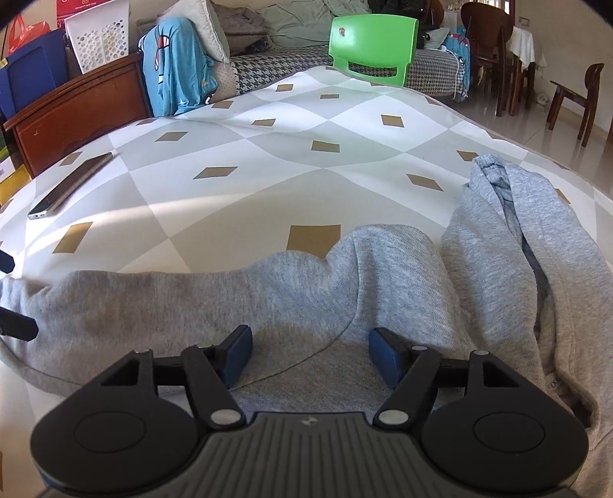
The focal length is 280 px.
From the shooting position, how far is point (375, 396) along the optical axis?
11.7 centimetres

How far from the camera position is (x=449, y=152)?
429mm

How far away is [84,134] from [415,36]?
1.01 m

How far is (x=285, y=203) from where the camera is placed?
0.27m

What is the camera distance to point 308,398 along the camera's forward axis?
0.12 meters

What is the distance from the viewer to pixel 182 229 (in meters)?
0.24

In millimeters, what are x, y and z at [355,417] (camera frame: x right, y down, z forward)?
(10, 33, 55)

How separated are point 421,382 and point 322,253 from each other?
0.529 ft

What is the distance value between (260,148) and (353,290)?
0.33m

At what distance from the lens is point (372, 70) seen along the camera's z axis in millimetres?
711

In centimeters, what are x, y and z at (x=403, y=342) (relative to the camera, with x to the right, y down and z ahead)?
(4.1, 3.3, 11.5)

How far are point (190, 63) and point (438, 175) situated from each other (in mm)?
601

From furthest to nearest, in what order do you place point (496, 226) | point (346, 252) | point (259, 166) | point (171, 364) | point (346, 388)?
point (259, 166)
point (496, 226)
point (346, 252)
point (346, 388)
point (171, 364)

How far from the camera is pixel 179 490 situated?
3.3 cm

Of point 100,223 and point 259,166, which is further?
point 259,166

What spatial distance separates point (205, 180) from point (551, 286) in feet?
1.13

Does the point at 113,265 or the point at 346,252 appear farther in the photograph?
the point at 113,265

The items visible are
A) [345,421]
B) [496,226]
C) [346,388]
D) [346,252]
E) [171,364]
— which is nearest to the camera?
[345,421]

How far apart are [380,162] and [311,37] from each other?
1.16 m

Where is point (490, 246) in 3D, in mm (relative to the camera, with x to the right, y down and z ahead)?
(128, -13, 170)

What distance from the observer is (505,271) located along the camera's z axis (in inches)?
6.01

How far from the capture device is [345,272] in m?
0.14

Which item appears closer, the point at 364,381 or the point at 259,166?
the point at 364,381
